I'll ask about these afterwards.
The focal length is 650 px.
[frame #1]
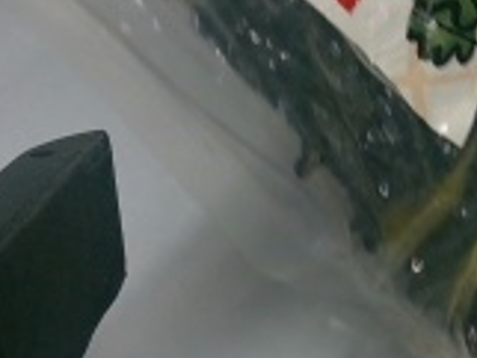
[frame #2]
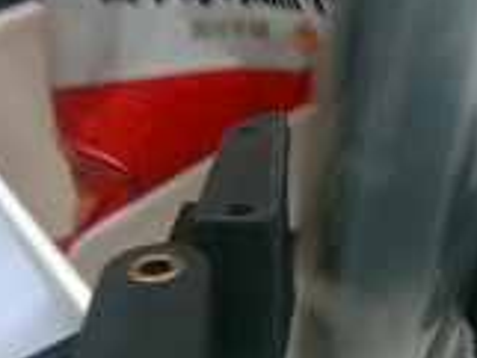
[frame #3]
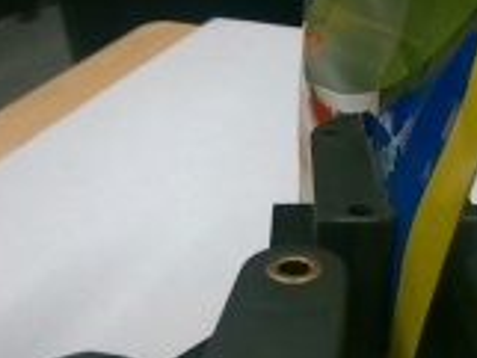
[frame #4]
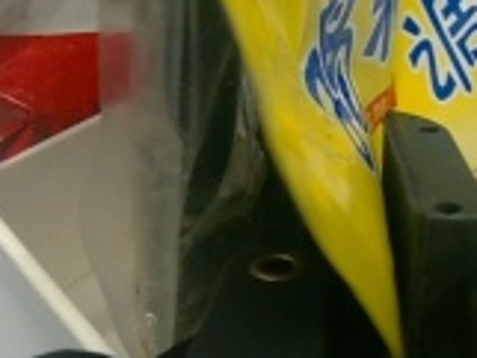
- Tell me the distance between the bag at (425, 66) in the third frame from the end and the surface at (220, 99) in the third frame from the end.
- 13.5 centimeters
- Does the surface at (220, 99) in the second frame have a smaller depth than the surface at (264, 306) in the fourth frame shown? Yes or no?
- No
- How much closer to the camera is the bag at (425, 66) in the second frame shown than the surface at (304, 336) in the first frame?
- 9.0 centimeters
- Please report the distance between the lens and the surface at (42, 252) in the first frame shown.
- 8.3 centimeters
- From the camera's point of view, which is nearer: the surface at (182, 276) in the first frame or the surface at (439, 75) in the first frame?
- The surface at (439, 75) in the first frame
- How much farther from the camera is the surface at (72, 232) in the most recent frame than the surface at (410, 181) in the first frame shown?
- 8.0 centimeters
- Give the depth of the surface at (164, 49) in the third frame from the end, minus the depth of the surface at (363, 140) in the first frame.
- 6.7 centimeters
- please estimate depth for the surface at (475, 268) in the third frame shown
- 7.6 centimeters
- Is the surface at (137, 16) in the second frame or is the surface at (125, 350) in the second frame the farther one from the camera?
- The surface at (137, 16) in the second frame
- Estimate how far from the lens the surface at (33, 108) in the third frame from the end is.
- 20.7 centimeters
